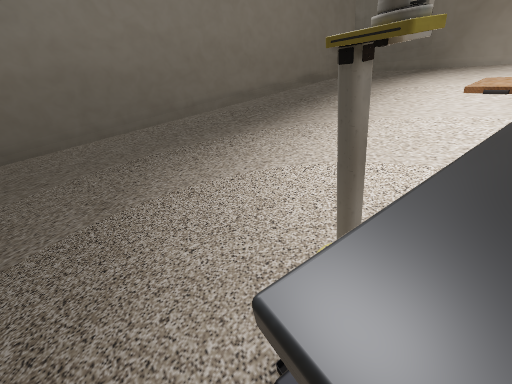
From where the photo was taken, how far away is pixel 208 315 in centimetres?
111.1

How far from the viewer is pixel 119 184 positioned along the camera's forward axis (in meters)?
2.715

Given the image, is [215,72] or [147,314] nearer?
[147,314]

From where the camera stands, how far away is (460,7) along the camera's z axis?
5.685 m

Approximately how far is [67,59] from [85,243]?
4476 millimetres

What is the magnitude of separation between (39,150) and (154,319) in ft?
17.429

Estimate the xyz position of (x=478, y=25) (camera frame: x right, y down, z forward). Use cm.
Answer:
(515.8, -386.0, 555.3)

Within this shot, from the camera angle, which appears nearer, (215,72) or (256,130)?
(256,130)

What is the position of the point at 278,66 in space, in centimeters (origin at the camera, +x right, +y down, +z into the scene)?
(64.4, -359.0, 685.2)

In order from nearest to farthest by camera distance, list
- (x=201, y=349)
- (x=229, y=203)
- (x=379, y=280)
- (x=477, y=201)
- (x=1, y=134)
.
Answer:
(x=379, y=280) < (x=477, y=201) < (x=201, y=349) < (x=229, y=203) < (x=1, y=134)

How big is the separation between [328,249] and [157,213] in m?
2.020

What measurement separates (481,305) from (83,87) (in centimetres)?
612.8

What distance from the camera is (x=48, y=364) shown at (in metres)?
1.028

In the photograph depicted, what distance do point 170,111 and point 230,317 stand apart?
557.9 cm

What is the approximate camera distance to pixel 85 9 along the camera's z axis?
4348 millimetres

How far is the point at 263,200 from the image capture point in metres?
1.925

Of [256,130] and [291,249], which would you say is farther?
[256,130]

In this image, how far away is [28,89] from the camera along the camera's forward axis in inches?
169.11

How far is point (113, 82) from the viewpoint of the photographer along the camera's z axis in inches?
193.86

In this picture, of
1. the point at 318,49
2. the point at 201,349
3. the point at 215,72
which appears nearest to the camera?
the point at 201,349

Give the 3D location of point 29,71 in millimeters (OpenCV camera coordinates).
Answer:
(-3998, -2127, 4228)

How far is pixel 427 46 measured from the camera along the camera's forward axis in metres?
6.492

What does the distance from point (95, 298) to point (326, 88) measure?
6726mm
